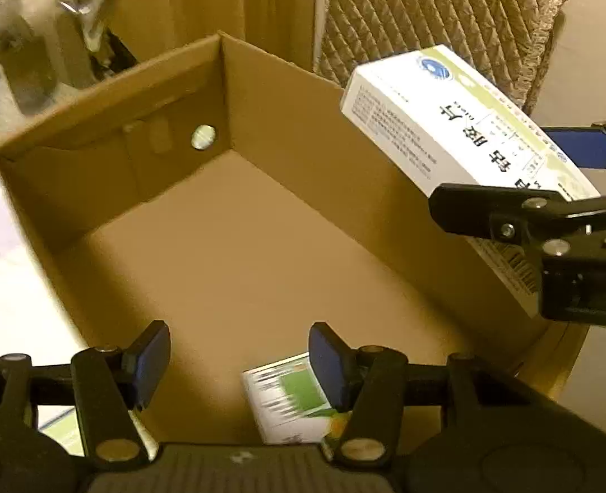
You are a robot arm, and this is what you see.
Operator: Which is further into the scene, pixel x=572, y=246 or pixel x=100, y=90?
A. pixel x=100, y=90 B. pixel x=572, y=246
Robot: A. pixel x=100, y=90
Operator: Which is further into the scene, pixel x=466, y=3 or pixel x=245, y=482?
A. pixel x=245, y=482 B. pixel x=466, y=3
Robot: B. pixel x=466, y=3
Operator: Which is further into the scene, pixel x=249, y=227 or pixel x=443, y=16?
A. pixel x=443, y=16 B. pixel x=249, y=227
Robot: A. pixel x=443, y=16
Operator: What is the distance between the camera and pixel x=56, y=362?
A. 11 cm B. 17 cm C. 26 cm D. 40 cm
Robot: C. 26 cm
